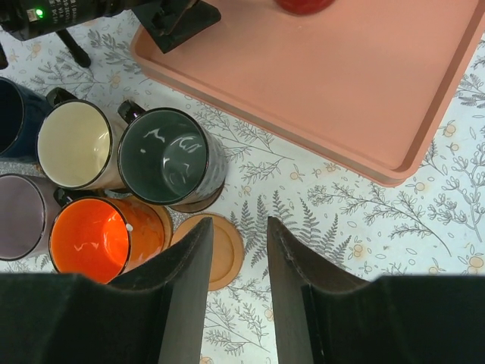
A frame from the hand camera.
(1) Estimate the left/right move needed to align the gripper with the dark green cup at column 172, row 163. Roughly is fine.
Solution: Left by 8 centimeters.
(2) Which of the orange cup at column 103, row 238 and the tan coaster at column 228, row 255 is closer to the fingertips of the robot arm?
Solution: The tan coaster.
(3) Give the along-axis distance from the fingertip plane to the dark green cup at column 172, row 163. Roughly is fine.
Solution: About 17 centimeters.
